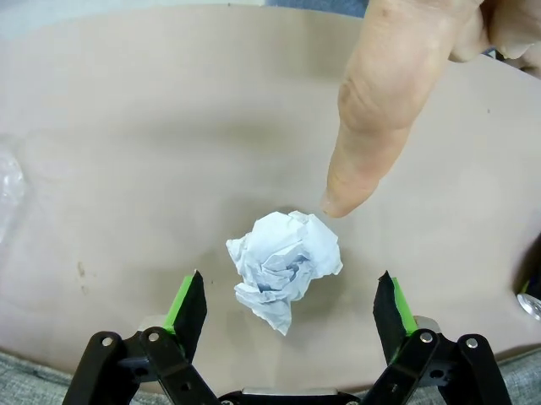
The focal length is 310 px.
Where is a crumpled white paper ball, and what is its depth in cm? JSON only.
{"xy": [286, 265], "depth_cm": 14.6}
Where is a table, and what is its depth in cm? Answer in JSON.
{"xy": [128, 168], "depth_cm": 16.3}
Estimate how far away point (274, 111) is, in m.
0.167
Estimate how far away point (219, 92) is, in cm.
16.4
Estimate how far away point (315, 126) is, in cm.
16.9
